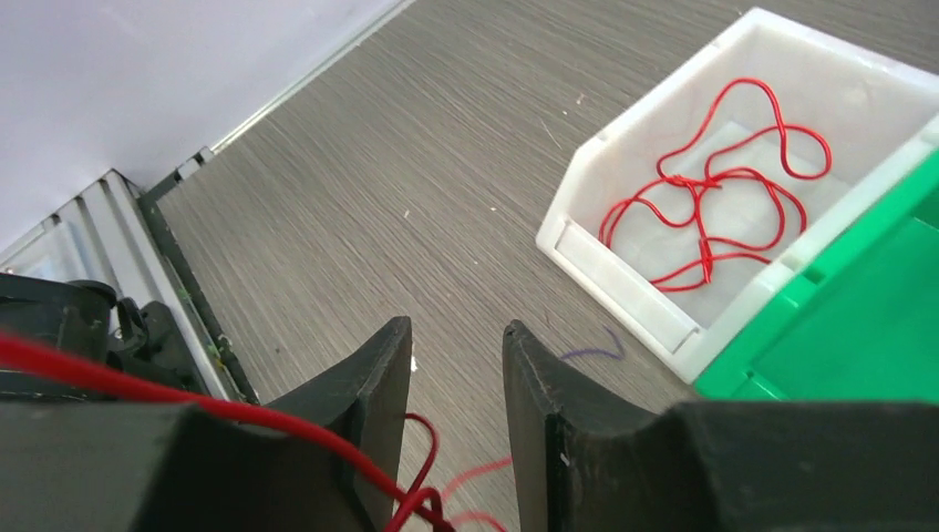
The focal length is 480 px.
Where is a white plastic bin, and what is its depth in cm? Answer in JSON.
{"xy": [849, 93], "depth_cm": 25.3}
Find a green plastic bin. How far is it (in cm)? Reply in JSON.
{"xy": [839, 340], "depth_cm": 25.3}
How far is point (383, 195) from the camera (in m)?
0.39
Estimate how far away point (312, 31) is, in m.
0.55
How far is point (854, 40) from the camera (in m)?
0.34
